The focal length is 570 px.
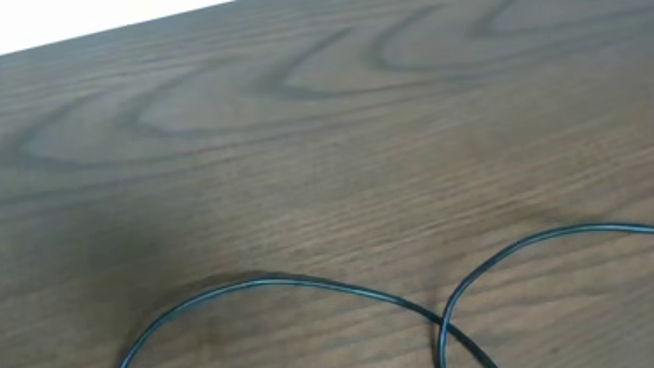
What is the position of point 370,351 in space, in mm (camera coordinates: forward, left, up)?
(344, -26, -104)

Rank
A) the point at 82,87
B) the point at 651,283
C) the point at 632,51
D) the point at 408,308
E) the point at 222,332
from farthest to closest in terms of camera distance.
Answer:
the point at 632,51
the point at 82,87
the point at 651,283
the point at 408,308
the point at 222,332

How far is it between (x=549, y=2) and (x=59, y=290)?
0.49 meters

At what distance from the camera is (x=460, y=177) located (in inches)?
16.76

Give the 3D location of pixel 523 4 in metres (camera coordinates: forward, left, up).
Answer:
(0.545, -0.181, 0.166)

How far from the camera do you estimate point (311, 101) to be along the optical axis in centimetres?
45.2

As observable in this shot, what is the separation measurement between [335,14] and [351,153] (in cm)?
15.2

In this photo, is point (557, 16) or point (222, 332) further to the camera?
point (557, 16)

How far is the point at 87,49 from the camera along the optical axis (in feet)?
1.51

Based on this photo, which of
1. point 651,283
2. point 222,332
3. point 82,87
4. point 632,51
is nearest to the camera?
point 222,332

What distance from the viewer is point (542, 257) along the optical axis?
1.294 ft

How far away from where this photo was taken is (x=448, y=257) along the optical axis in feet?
1.27

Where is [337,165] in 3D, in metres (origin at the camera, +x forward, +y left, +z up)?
(0.420, -0.007, 0.013)

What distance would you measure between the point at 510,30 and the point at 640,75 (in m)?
0.12

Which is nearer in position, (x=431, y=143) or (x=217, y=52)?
(x=431, y=143)

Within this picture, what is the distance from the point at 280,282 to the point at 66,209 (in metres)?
0.15

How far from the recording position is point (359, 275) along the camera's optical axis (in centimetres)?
37.3

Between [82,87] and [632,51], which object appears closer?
[82,87]

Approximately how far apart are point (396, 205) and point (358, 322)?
0.09 metres

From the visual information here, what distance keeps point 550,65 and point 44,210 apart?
1.388 feet

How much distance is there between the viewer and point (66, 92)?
0.43 meters

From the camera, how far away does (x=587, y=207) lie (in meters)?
0.42

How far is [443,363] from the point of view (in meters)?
0.34
